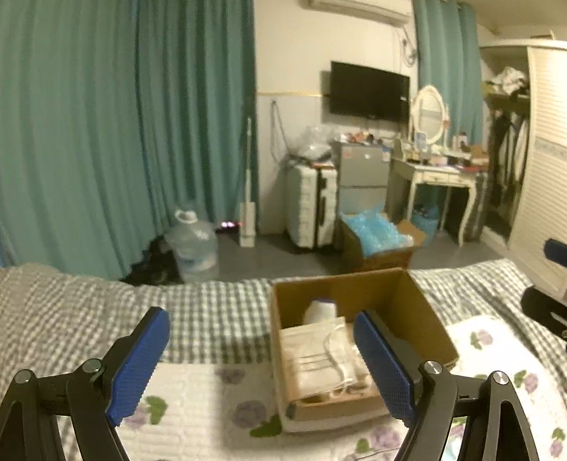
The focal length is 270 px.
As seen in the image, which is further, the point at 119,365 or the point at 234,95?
the point at 234,95

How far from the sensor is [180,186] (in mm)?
2063

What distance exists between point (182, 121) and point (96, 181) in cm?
92.5

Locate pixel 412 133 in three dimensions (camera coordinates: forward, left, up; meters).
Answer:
(2.022, -1.124, 0.834)

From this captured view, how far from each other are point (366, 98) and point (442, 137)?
2.799 ft

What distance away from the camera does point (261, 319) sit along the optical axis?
454mm

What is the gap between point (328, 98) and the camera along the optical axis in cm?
191.0

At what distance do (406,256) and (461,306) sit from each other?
115.0 cm

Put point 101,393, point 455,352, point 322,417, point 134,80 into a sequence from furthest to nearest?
point 134,80 > point 455,352 > point 322,417 > point 101,393

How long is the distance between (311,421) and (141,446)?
22.3 centimetres

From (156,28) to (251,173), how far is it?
1.481m

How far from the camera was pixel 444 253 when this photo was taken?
1.995 metres

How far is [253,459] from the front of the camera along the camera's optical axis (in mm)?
237

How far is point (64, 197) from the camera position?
89.2cm

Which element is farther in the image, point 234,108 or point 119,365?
point 234,108

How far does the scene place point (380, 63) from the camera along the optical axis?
1819 millimetres

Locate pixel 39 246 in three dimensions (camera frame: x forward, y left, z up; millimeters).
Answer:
(718, 940, -50)

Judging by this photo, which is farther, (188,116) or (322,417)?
(188,116)

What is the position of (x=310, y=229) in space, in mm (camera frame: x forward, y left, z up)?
(1890, -190, 10)

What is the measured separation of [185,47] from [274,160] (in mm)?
1183

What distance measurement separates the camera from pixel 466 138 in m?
2.093

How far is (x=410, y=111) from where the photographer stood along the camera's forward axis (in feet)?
6.360

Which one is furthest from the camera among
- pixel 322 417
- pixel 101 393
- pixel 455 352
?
pixel 455 352
